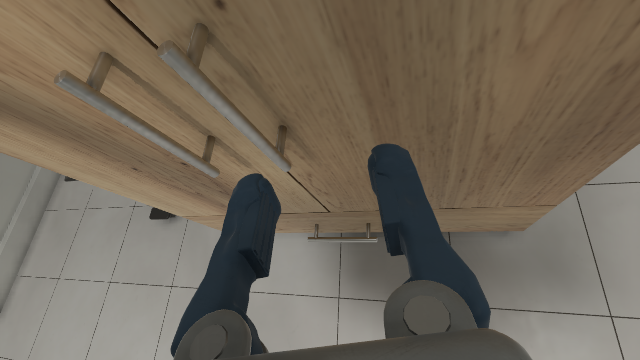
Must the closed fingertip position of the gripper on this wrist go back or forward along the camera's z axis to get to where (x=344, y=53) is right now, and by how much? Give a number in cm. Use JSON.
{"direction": "forward", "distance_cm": 8.8}

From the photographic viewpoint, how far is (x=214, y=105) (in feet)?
0.679

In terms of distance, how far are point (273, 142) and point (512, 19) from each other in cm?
24.6

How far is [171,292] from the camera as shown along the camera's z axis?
99.0 cm

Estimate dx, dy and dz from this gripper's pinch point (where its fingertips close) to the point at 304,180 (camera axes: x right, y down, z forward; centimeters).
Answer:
(-2.5, 0.0, 32.6)

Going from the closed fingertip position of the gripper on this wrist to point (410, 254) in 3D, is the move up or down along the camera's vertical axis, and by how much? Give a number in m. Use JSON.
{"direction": "down", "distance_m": 0.019}

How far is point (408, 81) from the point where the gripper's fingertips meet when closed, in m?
0.154

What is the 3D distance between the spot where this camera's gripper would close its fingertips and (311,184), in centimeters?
34.1

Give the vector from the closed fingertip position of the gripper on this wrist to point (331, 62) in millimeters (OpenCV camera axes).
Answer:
(8, -91, 97)

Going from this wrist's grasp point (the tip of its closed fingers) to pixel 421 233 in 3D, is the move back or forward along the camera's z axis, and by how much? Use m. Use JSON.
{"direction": "back", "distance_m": 0.044}

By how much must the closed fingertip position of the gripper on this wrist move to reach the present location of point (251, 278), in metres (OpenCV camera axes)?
(-0.024, 0.032, -0.027)

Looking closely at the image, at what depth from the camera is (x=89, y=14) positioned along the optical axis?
19.4cm

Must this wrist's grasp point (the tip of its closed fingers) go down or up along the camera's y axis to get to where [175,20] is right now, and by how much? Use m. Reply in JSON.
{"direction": "up", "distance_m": 0.109}

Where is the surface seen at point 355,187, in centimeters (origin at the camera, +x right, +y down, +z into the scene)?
(5.7, 1.2, 46.3)

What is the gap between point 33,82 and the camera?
0.873 feet

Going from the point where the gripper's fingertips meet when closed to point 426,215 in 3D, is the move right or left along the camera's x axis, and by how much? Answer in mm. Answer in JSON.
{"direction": "right", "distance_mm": 30}

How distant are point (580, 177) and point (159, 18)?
49.6 cm

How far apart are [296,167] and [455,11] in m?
0.271

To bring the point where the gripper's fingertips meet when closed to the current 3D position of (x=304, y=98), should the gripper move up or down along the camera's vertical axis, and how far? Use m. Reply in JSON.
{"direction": "up", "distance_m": 0.075}

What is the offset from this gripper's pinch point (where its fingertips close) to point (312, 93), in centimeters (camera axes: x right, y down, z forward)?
(-0.7, -7.8, 13.2)
